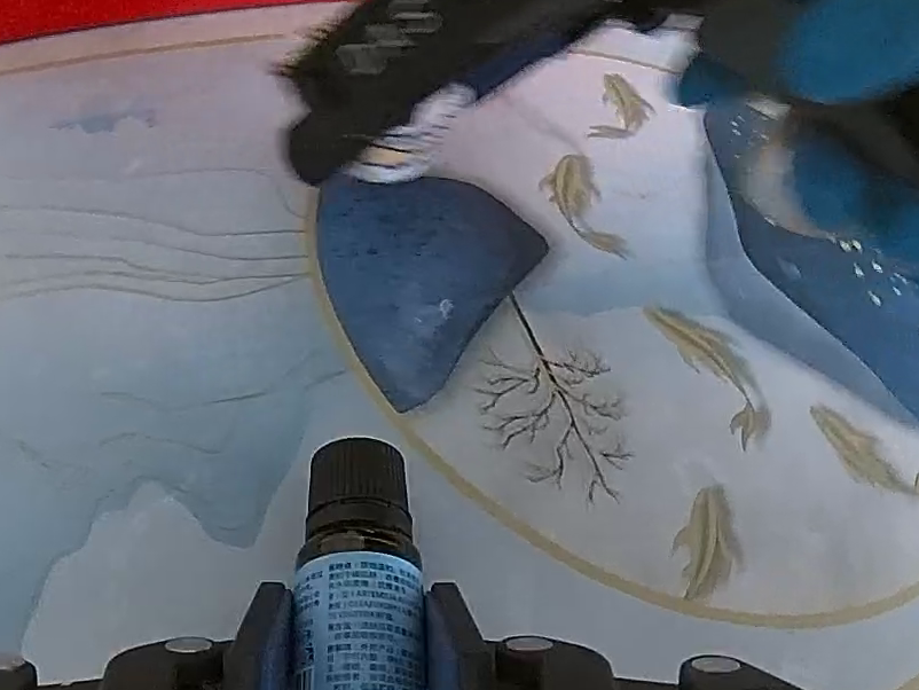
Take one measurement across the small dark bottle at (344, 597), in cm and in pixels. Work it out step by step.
Actual size ~ 2.0 cm
Endpoints: (295, 597), (423, 597)
Apparent size = 423 - 295 = 128 px
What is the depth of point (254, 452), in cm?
19.4
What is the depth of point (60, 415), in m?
0.193
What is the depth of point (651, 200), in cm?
27.0
